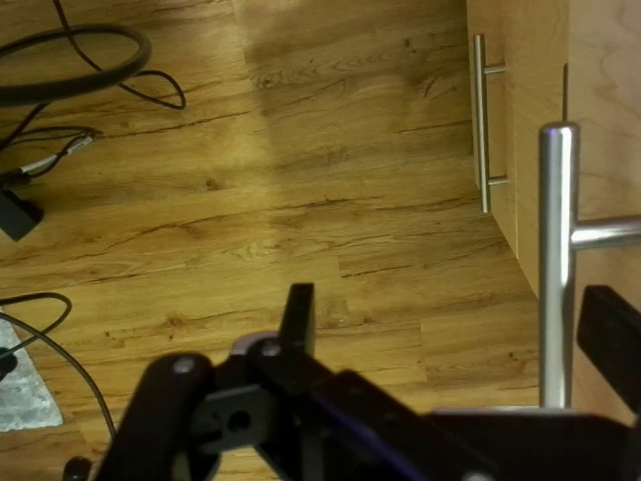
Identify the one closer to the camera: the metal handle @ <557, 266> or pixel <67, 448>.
The metal handle @ <557, 266>.

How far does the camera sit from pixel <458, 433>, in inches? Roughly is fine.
3 in.

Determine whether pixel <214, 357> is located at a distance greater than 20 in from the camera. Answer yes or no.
Yes.

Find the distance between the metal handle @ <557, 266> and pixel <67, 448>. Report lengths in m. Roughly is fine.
1.48 m.

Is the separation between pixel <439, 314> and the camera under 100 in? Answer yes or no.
Yes.

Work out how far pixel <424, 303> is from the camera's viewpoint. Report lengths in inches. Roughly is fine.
40 in.

